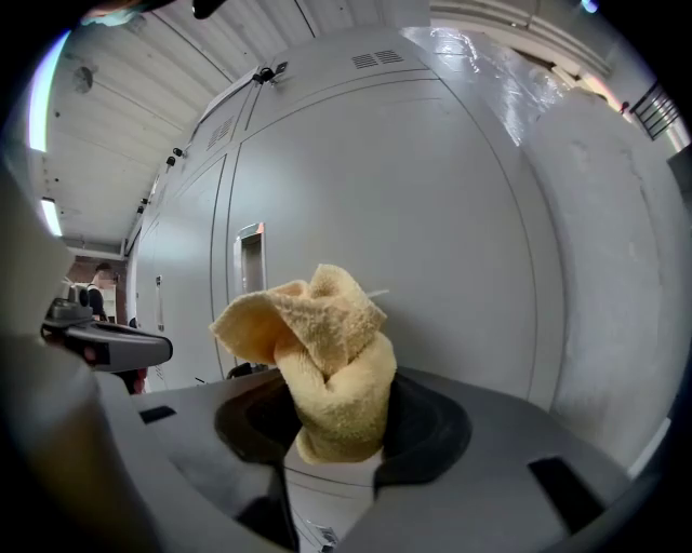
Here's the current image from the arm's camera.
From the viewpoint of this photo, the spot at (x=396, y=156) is 0.106 m away.
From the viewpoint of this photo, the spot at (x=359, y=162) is 0.114 m away.
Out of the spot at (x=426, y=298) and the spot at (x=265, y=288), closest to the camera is the spot at (x=426, y=298).
